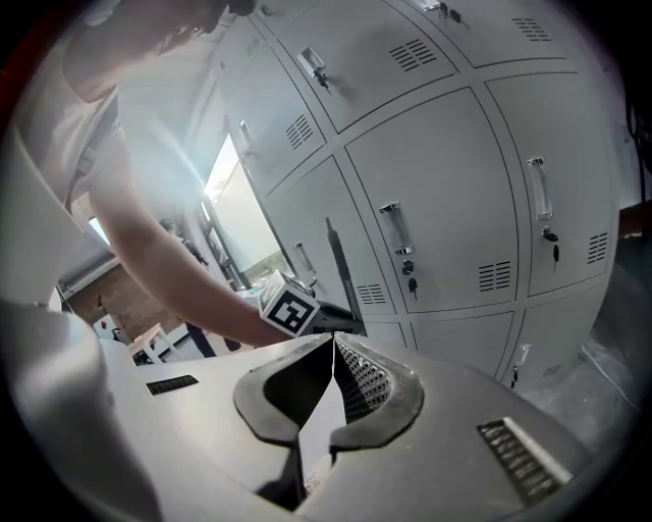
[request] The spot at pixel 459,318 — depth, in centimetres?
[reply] 28.6 centimetres from the camera.
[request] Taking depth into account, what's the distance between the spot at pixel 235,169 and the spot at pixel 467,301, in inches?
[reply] Looks like 94.1 inches.
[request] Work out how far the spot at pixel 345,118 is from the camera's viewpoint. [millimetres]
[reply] About 239 millimetres from the camera.
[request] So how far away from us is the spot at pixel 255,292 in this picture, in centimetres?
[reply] 226.3 centimetres.
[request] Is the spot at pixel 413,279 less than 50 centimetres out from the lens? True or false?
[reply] true
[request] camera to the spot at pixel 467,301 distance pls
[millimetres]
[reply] The camera is 264 millimetres from the spot at pixel 467,301.
